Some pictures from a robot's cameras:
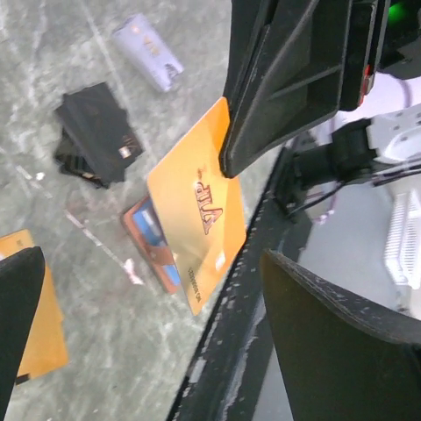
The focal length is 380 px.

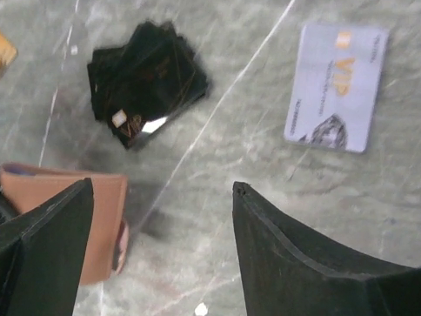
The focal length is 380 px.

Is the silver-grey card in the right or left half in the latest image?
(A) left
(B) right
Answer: B
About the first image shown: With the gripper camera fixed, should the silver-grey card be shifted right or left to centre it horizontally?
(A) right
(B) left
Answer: A
